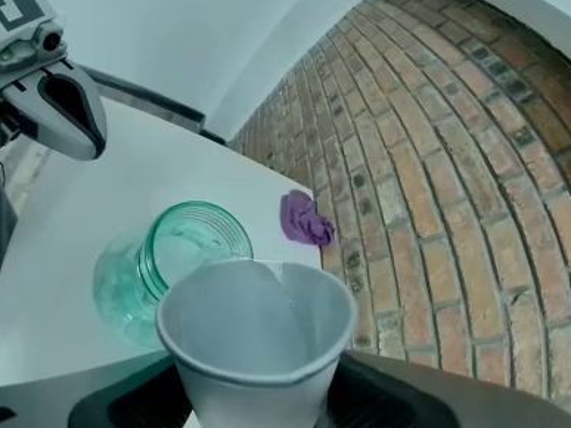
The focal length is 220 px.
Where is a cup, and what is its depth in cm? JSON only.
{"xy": [255, 335], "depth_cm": 10.1}
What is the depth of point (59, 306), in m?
0.229
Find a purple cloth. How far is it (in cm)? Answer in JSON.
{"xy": [301, 223], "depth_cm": 51.4}
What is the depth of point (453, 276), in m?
0.303
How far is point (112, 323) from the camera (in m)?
0.262
